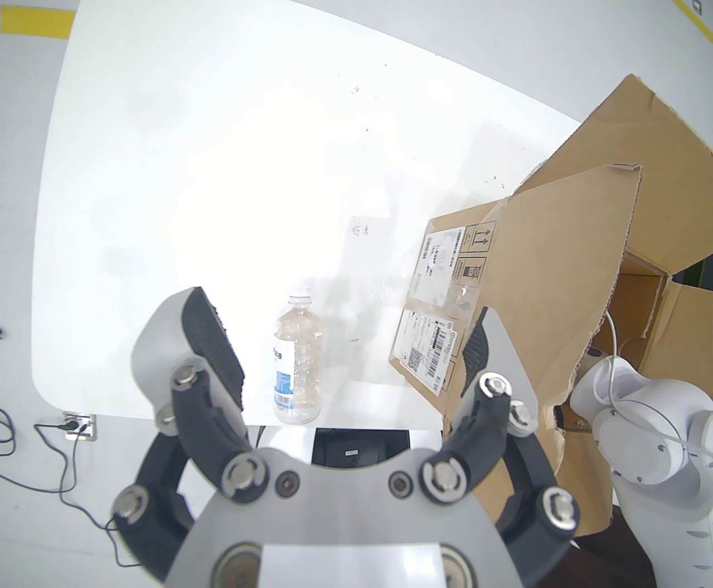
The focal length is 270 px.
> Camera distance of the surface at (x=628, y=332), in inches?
14.5
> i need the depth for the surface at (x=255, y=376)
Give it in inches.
15.1
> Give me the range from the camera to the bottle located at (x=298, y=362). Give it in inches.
13.3
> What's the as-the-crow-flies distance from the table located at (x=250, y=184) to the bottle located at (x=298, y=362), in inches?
9.5
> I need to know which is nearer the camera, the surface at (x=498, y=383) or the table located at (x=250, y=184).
surface at (x=498, y=383)
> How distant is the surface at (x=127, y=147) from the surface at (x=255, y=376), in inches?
13.3
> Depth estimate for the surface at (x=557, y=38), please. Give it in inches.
21.6
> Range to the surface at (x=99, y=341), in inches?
13.0
